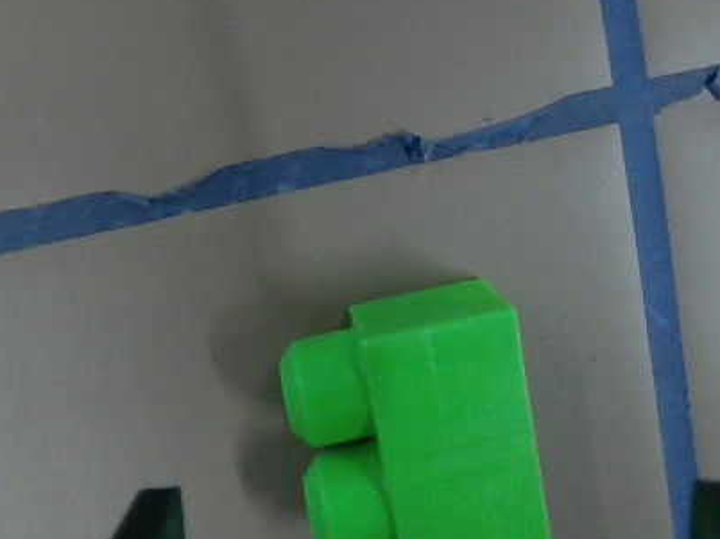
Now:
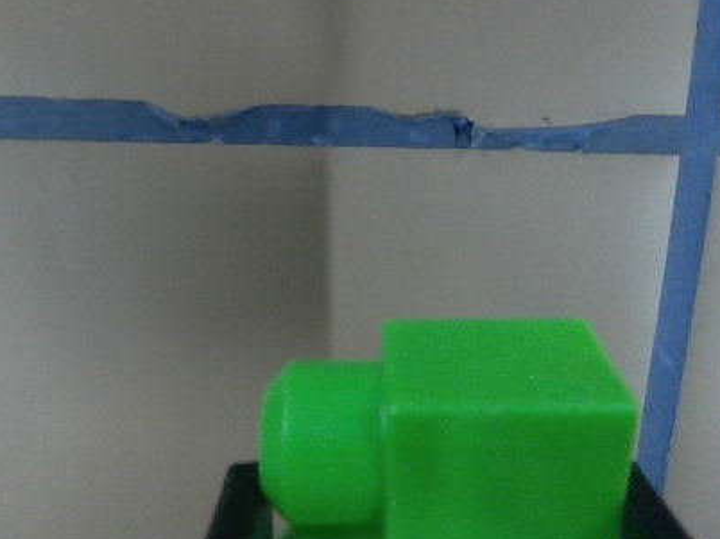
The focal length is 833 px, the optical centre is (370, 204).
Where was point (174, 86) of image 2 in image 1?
[137, 169]
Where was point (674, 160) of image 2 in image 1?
[614, 128]
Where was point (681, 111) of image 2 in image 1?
[608, 83]
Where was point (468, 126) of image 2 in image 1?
[416, 142]
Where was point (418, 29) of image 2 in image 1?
[348, 65]
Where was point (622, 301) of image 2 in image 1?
[604, 273]
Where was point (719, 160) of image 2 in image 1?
[655, 118]
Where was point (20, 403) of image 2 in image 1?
[56, 510]
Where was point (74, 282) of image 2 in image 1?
[83, 377]
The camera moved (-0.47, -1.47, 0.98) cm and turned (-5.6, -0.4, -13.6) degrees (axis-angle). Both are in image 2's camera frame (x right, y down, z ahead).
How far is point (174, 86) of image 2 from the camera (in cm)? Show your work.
Same point in image 1: (137, 169)
Lens distortion: small
Corrected for the turn = (137, 169) rotated by (5.6, 0.4, 13.6) degrees = (165, 34)
Shift in y = 34 - 86 = -52 px
Pixels from centre = 34 - 204 = -170 px
Depth = (focal length * move down - pixels from centre * move ahead) / shift = (833 * (-1.47) - (-170) * 0.98) / (-52) = (-1224.51 - (-166.6)) / (-52) = -1057.91 / (-52) = 20.3 cm
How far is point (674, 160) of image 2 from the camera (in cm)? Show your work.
Same point in image 1: (614, 128)
Lens distortion: small
Corrected for the turn = (614, 128) rotated by (5.6, 0.4, 13.6) degrees = (644, 107)
Shift in y = 107 - 160 = -53 px
Pixels from centre = 107 - 204 = -97 px
Depth = (focal length * move down - pixels from centre * move ahead) / shift = (833 * (-1.47) - (-97) * 0.98) / (-53) = (-1224.51 - (-95.06)) / (-53) = -1129.45 / (-53) = 21.3 cm
